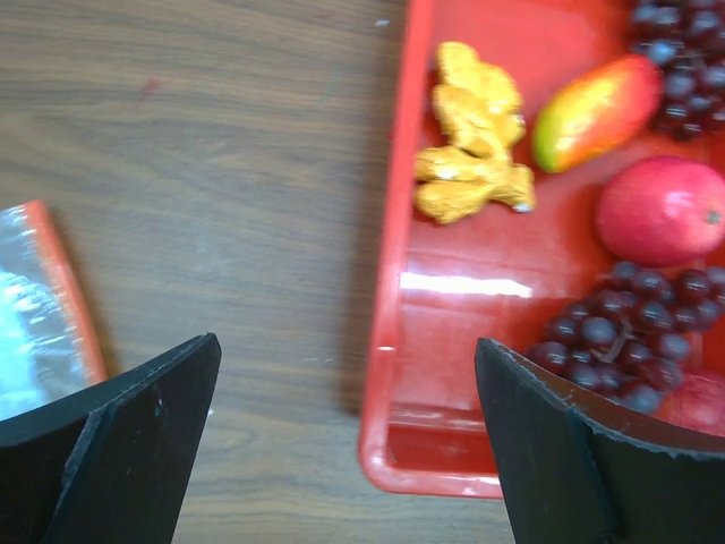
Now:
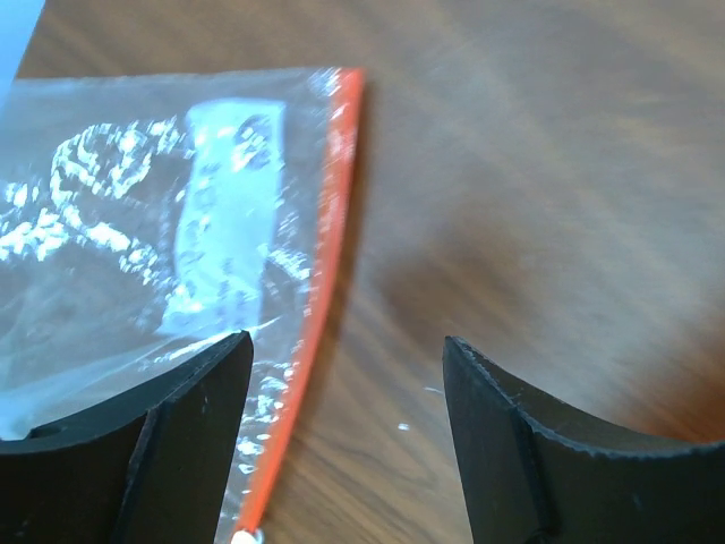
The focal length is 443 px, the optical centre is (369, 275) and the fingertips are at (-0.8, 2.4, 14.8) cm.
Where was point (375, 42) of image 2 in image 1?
[38, 181]
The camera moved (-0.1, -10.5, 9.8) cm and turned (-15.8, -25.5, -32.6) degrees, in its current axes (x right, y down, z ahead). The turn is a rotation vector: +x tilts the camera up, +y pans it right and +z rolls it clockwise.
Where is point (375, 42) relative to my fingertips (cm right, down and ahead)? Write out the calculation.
Match in image 1: (38, 181)
Lens distortion: small
Without the rotation = (38, 181) rotated by (15.8, 25.5, 32.6) degrees = (374, -36)
Shift in y = -36 − 42 = -78 px
Pixels from centre = -36 − 275 = -311 px
Depth = (focal length × move down − pixels from centre × move ahead) / shift = (443 × (-10.5) − (-311) × 9.8) / (-78) = (-4651.5 − (-3047.8)) / (-78) = -1603.7 / (-78) = 20.6 cm
Right of the camera = (x − centre x) × depth / focal length = (375 − 369) × 20.6 / 443 = 0.3 cm
Down from the camera = (y − centre y) × depth / focal length = (42 − 275) × 20.6 / 443 = -10.8 cm
From the fingertips = (right, down, depth) − fingertips = (0.3, -10.8, 20.6) − (-0.8, 2.4, 14.8) = (1.1, -13.2, 5.8) cm
Between the fingers? no
